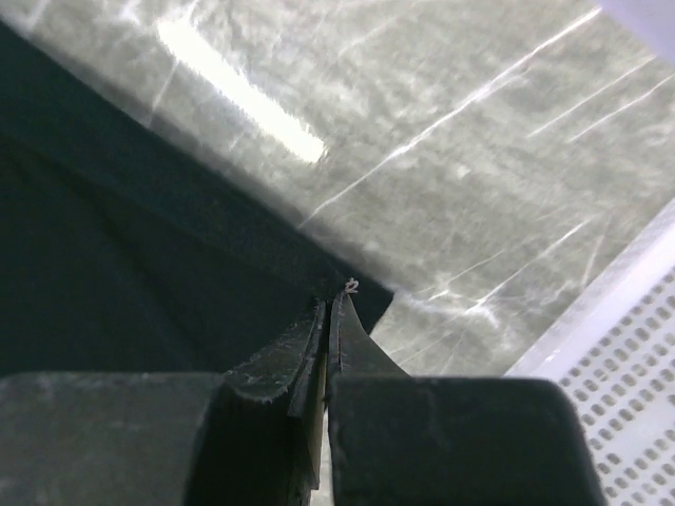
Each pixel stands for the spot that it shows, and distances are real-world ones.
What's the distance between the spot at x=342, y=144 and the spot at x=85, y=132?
roughly 7.1 inches
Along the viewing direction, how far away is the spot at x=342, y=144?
roughly 11.2 inches
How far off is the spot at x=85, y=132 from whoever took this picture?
roughly 11.3 inches
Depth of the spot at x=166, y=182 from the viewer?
roughly 11.4 inches
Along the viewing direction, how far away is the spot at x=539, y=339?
roughly 11.3 inches
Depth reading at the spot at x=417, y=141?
roughly 11.0 inches
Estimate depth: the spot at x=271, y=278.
roughly 11.5 inches
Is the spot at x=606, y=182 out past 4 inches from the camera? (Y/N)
Y
